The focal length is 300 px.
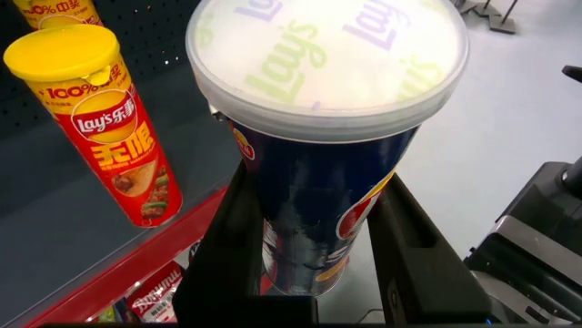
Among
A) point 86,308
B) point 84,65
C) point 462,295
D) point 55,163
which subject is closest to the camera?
point 462,295

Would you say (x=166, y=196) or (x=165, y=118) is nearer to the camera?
(x=166, y=196)

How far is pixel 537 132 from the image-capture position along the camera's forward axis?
168.6cm

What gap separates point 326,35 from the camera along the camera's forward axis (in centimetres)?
6.2

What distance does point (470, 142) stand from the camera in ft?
6.003

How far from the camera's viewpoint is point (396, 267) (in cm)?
7.7

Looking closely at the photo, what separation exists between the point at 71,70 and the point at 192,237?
9.11 inches

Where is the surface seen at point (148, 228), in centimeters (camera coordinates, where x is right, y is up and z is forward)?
(-16.3, -6.8, 34.4)

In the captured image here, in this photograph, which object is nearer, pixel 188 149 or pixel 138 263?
pixel 138 263

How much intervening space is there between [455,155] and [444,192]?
0.325 meters

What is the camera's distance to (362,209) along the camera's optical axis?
0.085 m

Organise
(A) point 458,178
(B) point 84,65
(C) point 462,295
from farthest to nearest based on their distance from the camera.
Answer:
1. (A) point 458,178
2. (B) point 84,65
3. (C) point 462,295

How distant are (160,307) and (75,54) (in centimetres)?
60.1

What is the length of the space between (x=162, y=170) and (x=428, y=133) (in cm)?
190.1

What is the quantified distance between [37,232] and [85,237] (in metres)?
0.061

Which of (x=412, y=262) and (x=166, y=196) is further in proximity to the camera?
(x=166, y=196)

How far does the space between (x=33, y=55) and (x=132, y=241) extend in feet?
0.691

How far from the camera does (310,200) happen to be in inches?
3.02

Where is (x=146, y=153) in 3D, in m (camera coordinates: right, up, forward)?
(-0.132, 0.015, 0.276)

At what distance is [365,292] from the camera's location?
1.140 m

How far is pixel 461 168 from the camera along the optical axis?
1.714 m

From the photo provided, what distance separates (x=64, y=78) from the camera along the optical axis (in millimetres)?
195

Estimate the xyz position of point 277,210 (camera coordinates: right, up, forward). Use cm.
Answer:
(-0.3, -1.2, 8.7)
